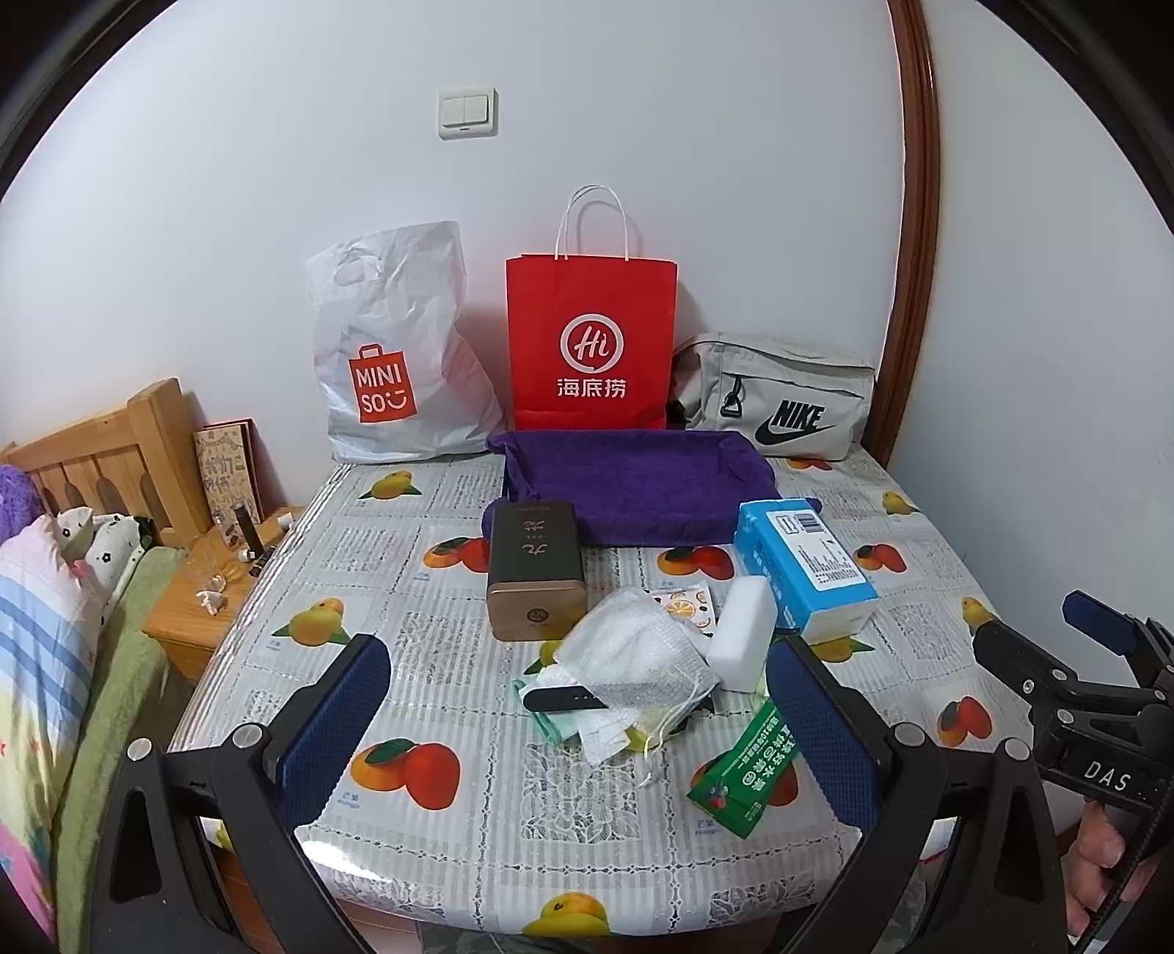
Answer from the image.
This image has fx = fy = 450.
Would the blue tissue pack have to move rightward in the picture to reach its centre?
no

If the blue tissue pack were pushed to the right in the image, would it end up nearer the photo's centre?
no

